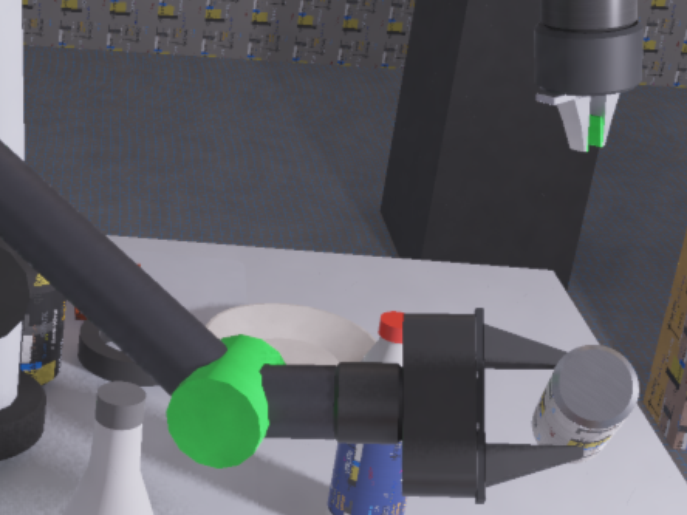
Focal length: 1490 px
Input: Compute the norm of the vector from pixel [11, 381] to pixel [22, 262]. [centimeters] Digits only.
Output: 13
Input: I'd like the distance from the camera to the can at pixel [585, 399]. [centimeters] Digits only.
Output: 92
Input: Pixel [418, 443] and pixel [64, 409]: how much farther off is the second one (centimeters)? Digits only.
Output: 36
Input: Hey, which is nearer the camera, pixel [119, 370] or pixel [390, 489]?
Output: pixel [390, 489]
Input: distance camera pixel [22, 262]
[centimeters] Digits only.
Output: 117
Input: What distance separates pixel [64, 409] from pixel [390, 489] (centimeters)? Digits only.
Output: 32
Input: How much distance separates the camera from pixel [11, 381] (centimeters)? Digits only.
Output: 124
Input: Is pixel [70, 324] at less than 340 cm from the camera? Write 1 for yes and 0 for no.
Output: 1
